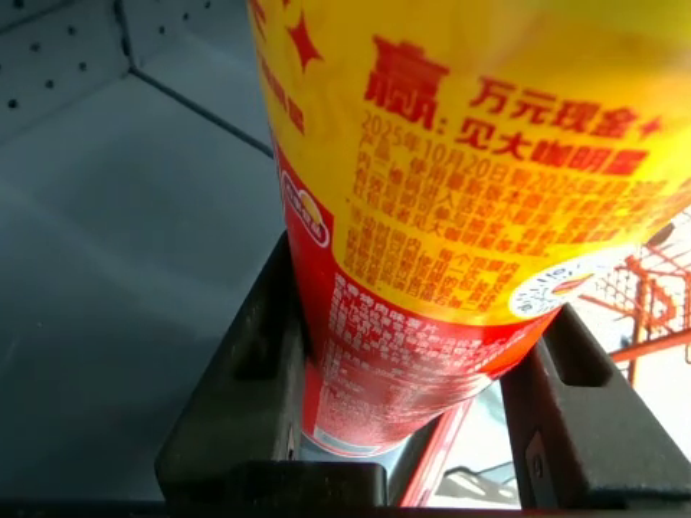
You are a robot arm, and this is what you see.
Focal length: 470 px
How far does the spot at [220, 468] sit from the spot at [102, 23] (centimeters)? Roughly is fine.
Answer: 31 cm.
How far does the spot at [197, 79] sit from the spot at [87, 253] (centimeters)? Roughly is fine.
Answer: 16 cm.
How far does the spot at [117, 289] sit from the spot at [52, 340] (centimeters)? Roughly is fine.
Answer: 4 cm.
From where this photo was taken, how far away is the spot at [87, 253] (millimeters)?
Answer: 247 mm.
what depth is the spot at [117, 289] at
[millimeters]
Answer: 240 mm.
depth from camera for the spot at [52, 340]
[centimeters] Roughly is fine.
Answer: 22 cm.
